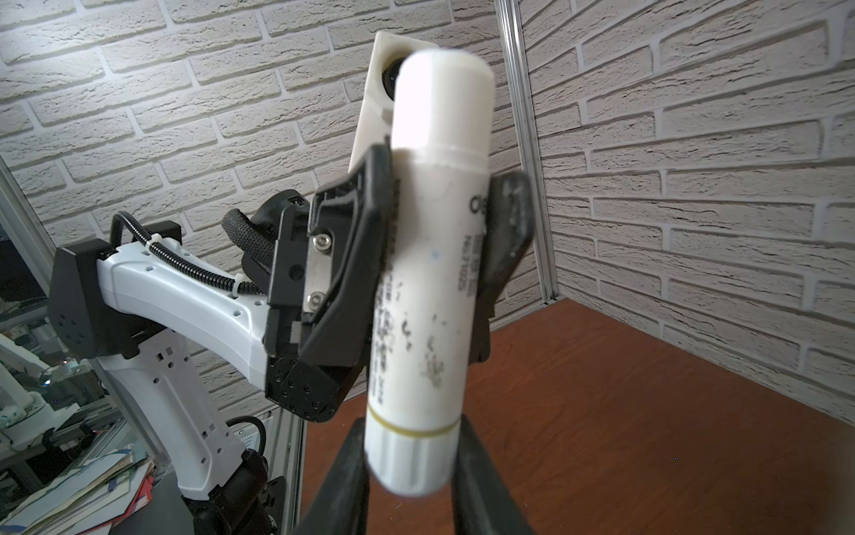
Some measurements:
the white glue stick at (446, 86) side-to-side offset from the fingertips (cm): 0.8 to the right
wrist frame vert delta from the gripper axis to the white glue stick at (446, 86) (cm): 9.0 up
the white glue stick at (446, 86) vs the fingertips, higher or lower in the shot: higher
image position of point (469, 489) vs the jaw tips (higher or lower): lower
